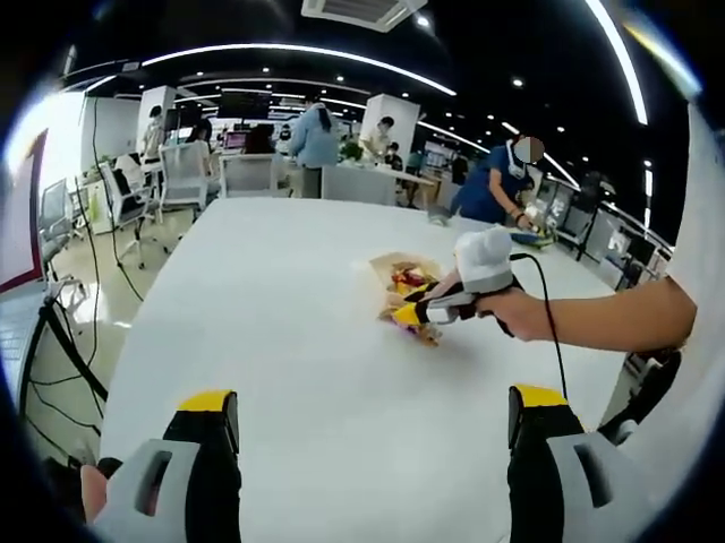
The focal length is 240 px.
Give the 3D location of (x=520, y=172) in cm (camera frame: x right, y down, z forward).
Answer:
(99.7, -70.6, 123.1)

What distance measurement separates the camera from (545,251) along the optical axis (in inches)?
49.28

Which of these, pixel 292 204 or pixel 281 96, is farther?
pixel 281 96

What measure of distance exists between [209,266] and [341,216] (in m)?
0.532

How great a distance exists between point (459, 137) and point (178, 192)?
6.234m

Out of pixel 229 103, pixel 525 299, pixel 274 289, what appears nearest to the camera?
pixel 525 299

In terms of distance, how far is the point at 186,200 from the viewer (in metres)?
1.497

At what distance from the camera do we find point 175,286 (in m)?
0.352

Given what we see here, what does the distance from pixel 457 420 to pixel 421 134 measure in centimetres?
425.6

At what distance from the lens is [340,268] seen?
533 mm

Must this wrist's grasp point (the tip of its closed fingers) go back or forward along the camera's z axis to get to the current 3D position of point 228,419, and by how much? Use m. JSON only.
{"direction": "back", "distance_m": 0.049}

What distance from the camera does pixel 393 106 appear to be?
463.7 centimetres

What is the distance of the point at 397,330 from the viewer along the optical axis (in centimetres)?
39.2

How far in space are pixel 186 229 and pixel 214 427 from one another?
2.967m

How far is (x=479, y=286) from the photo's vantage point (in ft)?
0.891

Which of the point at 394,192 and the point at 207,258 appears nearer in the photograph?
the point at 207,258

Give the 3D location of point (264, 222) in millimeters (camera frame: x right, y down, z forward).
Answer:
(-325, -180, 687)

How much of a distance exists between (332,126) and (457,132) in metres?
4.771

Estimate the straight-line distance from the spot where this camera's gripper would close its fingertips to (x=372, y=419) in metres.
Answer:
0.166

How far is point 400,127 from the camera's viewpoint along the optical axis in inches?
193.11

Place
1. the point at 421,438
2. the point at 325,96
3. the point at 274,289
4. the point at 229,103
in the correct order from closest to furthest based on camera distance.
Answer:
the point at 421,438 < the point at 274,289 < the point at 229,103 < the point at 325,96

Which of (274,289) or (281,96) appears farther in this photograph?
(281,96)

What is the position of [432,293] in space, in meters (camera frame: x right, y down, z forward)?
(0.094, 0.020, 0.347)

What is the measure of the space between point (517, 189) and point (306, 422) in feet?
5.730

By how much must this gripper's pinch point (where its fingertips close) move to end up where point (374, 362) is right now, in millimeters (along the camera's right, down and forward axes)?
(11, 66, 199)

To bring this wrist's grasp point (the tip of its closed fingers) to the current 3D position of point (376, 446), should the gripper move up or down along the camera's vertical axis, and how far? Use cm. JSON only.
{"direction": "down", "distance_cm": 13.1}

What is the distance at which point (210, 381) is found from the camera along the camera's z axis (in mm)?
231
